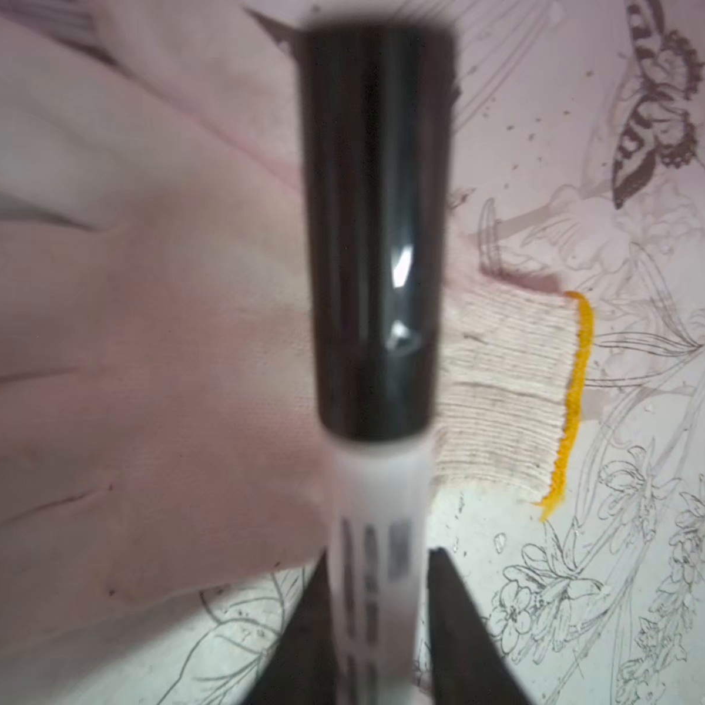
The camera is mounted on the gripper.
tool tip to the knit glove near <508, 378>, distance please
6.3 cm.
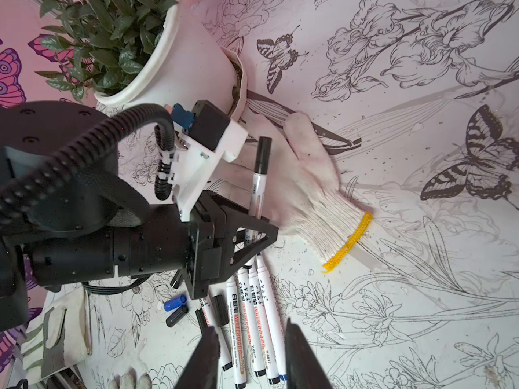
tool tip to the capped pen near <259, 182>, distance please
16.7 cm.
